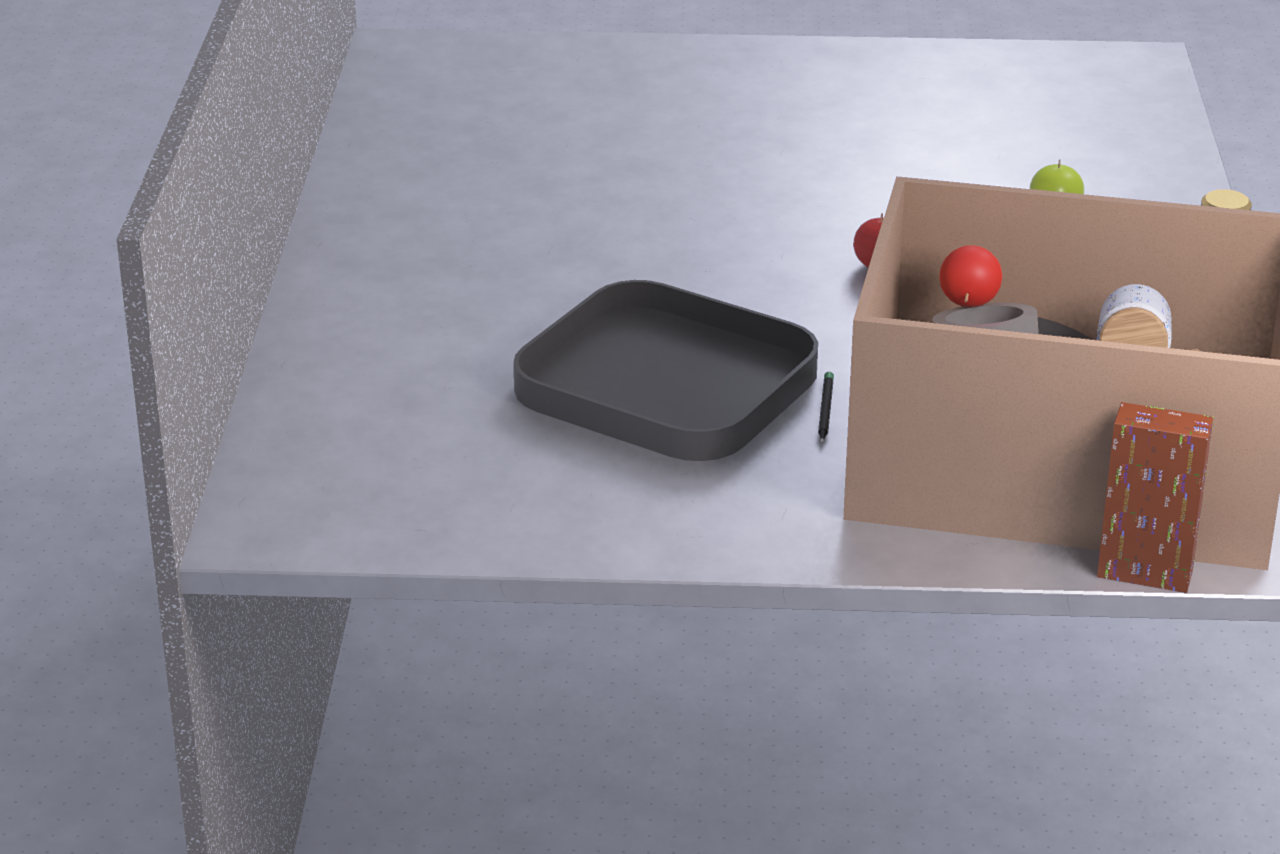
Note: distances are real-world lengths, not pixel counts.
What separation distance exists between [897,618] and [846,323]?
818 mm

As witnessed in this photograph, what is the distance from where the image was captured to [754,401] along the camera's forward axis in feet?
9.04

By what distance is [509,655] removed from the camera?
11.634 feet

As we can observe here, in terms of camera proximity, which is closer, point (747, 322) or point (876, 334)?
point (876, 334)

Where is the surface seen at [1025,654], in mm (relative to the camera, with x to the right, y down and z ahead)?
(509, 301, 3549)

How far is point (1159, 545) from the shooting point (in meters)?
2.46

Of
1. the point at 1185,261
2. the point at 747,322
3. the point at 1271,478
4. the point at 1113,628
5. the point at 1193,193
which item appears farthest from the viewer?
the point at 1113,628

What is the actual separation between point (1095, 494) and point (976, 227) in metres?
0.35

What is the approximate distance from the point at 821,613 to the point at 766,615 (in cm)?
7.5

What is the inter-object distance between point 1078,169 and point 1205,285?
553mm

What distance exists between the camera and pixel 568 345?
9.356ft

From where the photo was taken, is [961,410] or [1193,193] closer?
[961,410]

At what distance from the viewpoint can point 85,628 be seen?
3596mm

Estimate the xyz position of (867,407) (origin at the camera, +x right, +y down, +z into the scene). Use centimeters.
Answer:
(21.2, -1.8, 250.6)

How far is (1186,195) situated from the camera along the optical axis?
315.6 centimetres

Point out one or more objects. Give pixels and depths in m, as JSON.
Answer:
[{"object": "box", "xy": [1154, 496], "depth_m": 2.431}, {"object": "pen", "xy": [826, 405], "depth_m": 2.735}]

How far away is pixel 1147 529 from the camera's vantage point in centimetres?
245.1

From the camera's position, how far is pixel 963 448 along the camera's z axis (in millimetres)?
2507
